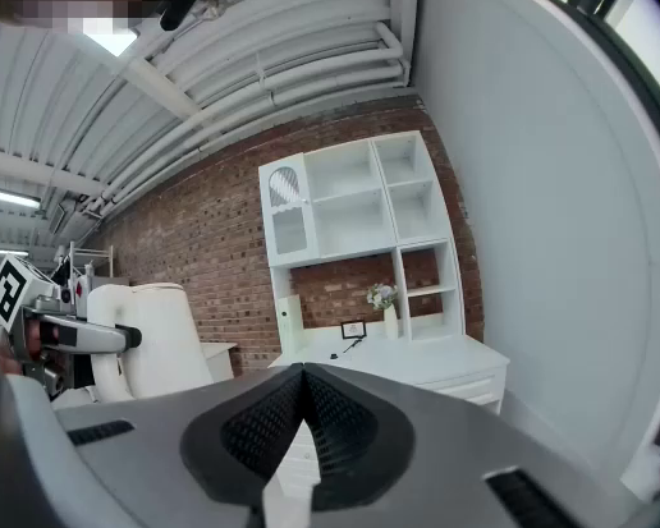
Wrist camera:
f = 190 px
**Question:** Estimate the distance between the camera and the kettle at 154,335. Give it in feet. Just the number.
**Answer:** 0.6

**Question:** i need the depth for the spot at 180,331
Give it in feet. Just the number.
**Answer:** 0.8

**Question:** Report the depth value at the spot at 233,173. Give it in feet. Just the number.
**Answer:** 5.2

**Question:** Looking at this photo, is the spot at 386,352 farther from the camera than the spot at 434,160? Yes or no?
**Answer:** No.

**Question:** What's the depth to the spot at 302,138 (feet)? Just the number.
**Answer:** 5.0

